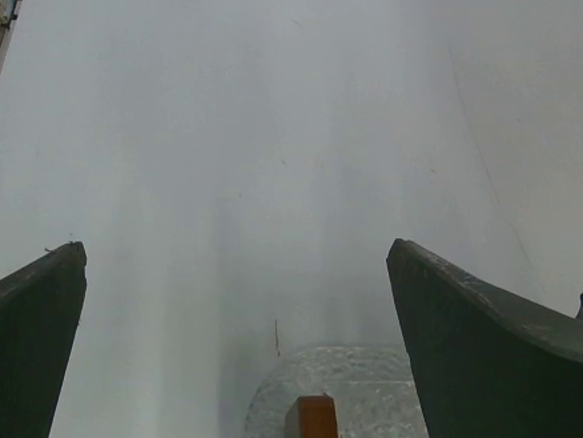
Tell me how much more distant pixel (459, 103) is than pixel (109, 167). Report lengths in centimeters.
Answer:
It's 7.5cm farther away.
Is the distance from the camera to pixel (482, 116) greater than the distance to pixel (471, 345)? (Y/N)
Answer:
Y
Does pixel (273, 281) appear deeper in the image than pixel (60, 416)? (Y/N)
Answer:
Y
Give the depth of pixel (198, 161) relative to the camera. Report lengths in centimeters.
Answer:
I'd say 42.1cm.
